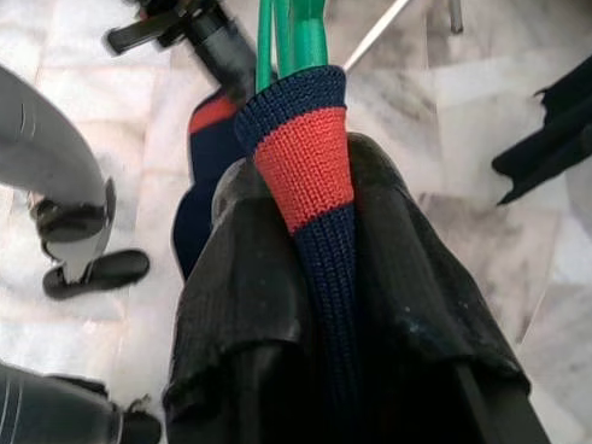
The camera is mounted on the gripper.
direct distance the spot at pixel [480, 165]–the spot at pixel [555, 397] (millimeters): 490
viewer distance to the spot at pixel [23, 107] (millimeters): 387
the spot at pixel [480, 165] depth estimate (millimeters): 1106
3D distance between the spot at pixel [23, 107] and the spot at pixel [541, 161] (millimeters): 866
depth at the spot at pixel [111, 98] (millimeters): 1018
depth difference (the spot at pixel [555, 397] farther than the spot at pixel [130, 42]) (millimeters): 680
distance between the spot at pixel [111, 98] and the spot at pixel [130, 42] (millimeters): 808
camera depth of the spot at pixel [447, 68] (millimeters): 1189
